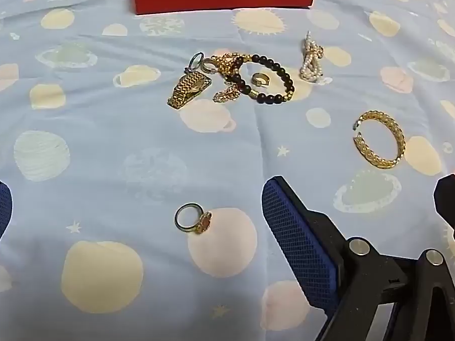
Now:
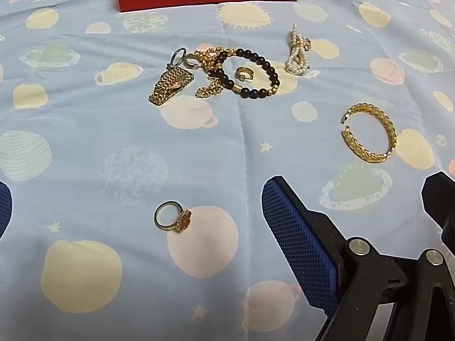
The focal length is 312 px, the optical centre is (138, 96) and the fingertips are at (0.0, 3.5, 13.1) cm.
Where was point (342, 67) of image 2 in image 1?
[354, 75]
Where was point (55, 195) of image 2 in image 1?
[75, 195]
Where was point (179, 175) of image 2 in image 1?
[200, 177]
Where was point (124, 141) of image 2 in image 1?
[144, 143]
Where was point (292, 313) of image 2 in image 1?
[307, 312]
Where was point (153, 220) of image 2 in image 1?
[174, 221]
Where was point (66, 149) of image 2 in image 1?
[86, 150]
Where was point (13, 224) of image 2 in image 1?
[20, 224]
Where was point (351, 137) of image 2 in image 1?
[363, 143]
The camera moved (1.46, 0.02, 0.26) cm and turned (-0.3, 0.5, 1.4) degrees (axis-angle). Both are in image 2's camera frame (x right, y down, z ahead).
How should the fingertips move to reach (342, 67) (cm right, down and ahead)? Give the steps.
Same point in image 1: (354, 75)
Lens distortion: too large to triangulate
Depth ≈ 27.4 cm
Right of the camera ≈ 21.3 cm
Down from the camera ≈ -3.1 cm
Offset = (right, down, depth) - fingertips = (21.3, -3.1, 27.4) - (0.0, 3.5, 13.1) = (21.3, -6.6, 14.3) cm
If I closed now, would that point be between the fingertips? no
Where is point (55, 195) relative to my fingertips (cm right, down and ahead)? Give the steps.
Same point in image 1: (75, 195)
Lens distortion: too large to triangulate
Depth ≈ 21.3 cm
Right of the camera ≈ -6.1 cm
Down from the camera ≈ 7.2 cm
Offset = (right, down, depth) - fingertips = (-6.1, 7.2, 21.3) - (0.0, 3.5, 13.1) = (-6.1, 3.7, 8.2) cm
If I closed now, would that point be between the fingertips? no
